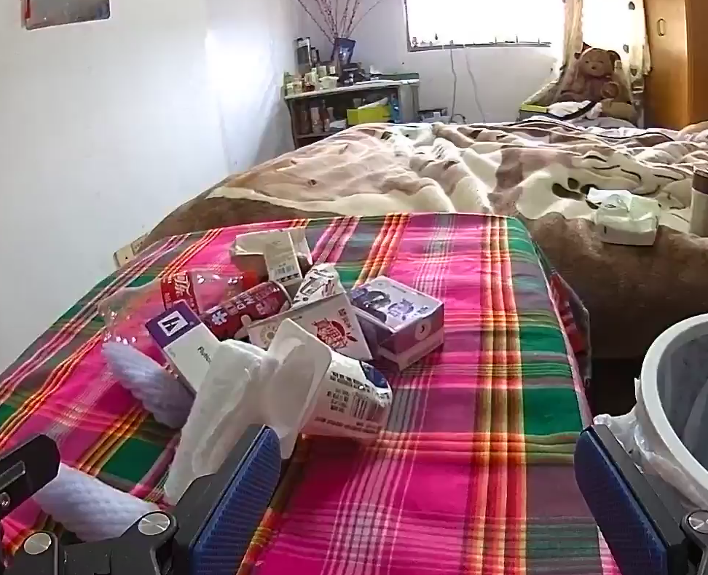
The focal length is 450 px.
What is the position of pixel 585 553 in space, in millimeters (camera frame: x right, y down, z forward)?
(103, 123, 160)

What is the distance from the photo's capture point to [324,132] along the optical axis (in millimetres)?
2615

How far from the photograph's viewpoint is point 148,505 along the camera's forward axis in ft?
0.65

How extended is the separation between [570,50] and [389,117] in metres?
1.15

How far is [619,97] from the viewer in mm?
2122

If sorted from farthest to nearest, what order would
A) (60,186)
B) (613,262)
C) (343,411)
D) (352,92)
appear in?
(352,92) > (60,186) > (613,262) > (343,411)

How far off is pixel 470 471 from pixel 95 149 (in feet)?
5.33

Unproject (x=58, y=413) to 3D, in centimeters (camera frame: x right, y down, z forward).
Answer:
(-26.8, 10.4, 32.6)

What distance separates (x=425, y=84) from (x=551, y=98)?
0.81 meters

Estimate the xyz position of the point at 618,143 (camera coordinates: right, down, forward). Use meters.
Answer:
(0.865, -0.505, 1.268)

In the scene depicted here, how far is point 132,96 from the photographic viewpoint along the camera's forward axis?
4.852 ft

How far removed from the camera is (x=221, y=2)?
6.078ft

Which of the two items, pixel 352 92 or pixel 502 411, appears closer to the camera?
pixel 502 411

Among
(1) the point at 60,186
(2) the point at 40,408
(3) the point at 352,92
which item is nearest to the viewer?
(2) the point at 40,408

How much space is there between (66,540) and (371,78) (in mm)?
2845

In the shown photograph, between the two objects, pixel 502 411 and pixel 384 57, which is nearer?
pixel 502 411

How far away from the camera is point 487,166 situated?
98.4cm

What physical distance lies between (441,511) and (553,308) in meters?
0.23

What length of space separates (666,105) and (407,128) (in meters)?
1.46

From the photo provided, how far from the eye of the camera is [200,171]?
191.5 cm

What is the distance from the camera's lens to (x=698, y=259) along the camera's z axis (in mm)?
537

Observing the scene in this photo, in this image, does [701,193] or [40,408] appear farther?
[701,193]

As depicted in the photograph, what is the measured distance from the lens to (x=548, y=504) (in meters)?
0.19
